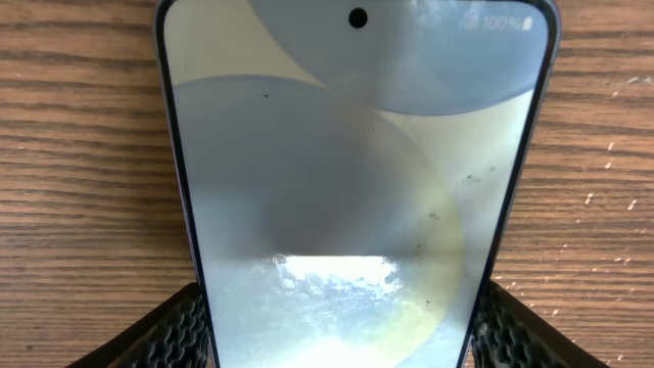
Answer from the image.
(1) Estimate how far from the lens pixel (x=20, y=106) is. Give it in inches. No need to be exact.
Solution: ~3 in
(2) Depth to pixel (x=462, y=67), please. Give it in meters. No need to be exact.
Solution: ~0.07 m
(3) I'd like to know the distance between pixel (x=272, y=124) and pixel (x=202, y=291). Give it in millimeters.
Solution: ~49 mm
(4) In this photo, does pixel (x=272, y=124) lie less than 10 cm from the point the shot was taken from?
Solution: yes
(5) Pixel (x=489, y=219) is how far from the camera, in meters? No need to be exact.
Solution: ~0.08 m
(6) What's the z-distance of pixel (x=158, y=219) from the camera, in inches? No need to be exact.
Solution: ~4 in
